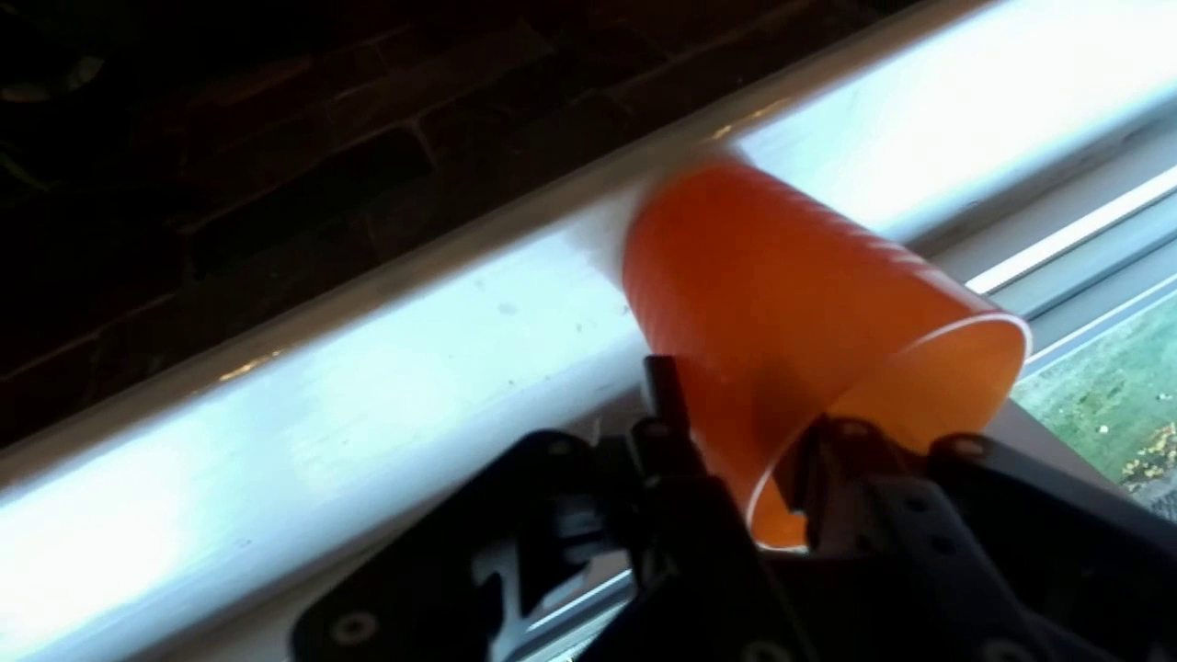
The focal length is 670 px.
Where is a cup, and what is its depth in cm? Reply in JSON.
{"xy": [782, 268], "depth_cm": 15.9}
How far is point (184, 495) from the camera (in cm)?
21.0
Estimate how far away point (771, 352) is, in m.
0.149
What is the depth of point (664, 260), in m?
0.190
